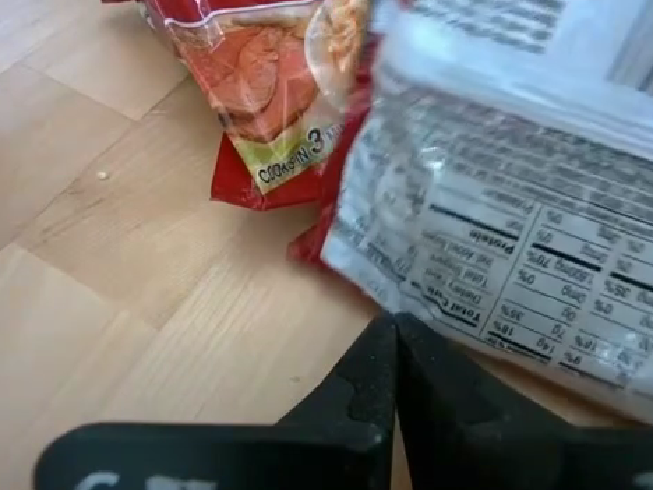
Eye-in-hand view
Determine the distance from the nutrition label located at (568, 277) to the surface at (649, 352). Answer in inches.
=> 1.0 inches
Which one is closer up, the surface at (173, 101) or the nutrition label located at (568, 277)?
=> The nutrition label located at (568, 277)
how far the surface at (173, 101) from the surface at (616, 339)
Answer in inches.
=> 5.6 inches
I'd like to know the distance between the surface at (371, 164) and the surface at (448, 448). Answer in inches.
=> 2.6 inches
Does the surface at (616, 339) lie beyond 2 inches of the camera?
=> Yes
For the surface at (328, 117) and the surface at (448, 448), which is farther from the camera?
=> The surface at (328, 117)
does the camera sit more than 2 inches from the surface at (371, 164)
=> Yes
